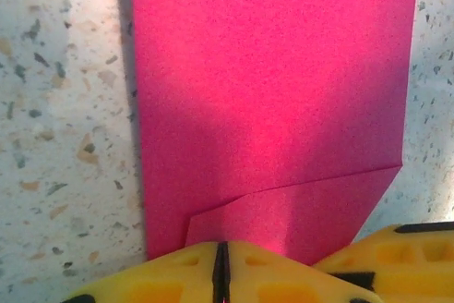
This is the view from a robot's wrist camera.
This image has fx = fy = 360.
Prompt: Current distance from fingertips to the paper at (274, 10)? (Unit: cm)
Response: From the end effector fingertips to the paper at (274, 10) it is 6cm.

